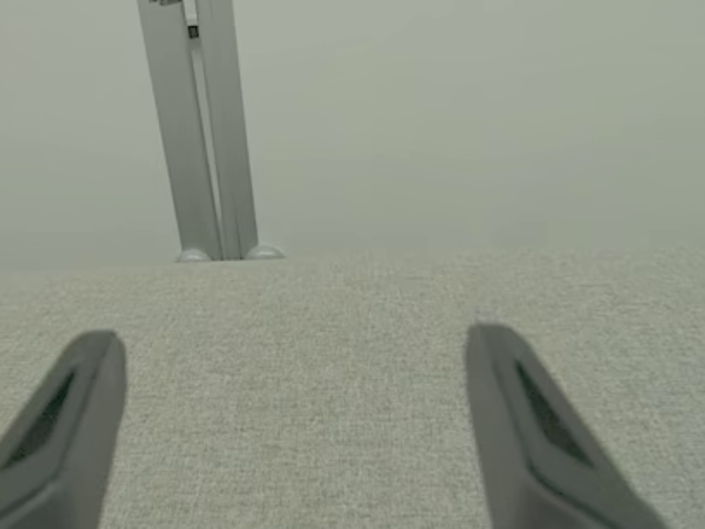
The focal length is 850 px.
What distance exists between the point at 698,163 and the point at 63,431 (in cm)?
75.7

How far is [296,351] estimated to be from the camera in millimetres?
380

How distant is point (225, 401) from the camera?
1.127 feet

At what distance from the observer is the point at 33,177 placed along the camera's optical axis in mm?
774

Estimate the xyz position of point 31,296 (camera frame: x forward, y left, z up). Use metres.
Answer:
(0.446, 0.173, -0.017)

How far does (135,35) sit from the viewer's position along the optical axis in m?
0.717

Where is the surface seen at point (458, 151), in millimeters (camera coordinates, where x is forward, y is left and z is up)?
(760, -90, 98)

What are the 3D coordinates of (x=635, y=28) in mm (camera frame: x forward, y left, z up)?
(714, -223, 188)

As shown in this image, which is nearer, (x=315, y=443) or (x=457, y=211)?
(x=315, y=443)

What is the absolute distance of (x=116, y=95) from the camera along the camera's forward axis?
0.741m

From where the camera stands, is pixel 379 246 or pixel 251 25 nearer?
pixel 251 25

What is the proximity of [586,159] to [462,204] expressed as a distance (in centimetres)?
11.1

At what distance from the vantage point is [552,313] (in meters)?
0.406

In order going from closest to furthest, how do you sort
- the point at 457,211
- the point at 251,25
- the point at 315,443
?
the point at 315,443 < the point at 251,25 < the point at 457,211

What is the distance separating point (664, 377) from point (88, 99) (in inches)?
22.11

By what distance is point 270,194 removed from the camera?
0.780 metres

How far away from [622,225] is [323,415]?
52.7cm

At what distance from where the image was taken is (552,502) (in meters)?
0.082

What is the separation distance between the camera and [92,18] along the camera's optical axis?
28.02 inches

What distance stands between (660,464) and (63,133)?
2.009ft

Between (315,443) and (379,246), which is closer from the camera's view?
(315,443)

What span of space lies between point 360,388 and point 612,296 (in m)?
0.144

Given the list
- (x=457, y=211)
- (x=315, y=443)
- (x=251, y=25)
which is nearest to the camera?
(x=315, y=443)
